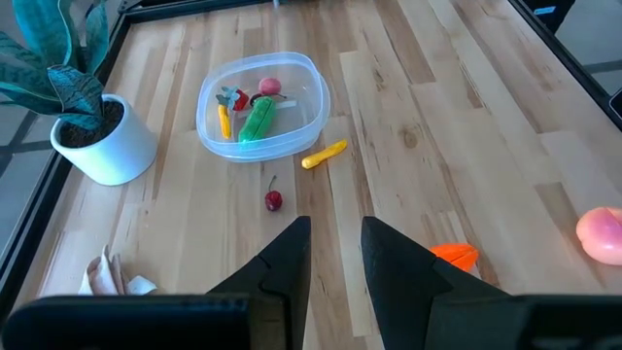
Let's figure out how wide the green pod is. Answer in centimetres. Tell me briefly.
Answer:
Somewhere near 3.3 cm.
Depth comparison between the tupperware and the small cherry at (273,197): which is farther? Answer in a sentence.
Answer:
The tupperware, it's more distant.
